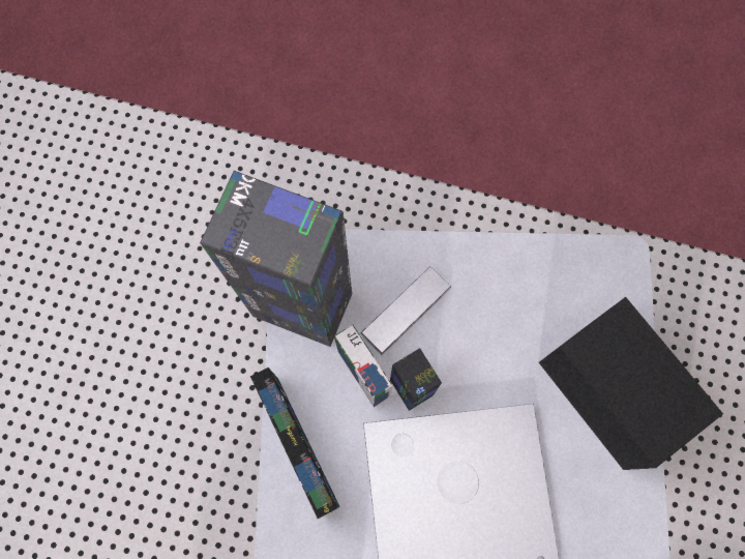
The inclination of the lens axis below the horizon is 76°.
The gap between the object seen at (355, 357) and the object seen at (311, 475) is 4.9 cm.
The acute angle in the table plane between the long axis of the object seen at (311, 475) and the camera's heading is 27°.
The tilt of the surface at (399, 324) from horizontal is 1°.
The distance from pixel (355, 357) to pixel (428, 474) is 10.9 cm.
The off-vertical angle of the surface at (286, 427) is 90°.
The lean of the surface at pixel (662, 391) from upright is 90°.
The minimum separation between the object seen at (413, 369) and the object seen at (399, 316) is 1.9 cm.
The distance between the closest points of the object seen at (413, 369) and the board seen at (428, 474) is 0.6 cm.
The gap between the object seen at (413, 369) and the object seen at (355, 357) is 0.6 cm.
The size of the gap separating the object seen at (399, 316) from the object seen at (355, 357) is 0.7 cm.
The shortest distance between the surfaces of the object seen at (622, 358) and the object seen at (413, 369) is 8.4 cm.
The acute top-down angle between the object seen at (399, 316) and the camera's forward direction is 46°.
